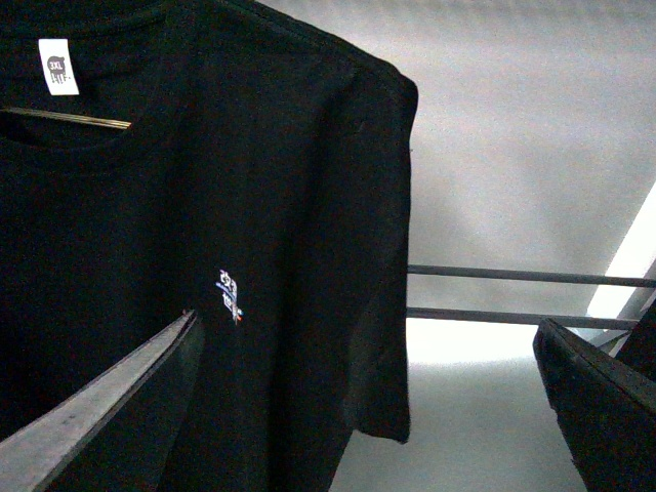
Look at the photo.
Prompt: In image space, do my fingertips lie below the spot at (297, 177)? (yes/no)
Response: Yes

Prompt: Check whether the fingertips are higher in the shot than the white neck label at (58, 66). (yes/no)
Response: No

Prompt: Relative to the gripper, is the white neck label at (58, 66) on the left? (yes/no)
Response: Yes

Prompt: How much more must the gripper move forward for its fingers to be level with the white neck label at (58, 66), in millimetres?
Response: 161 mm

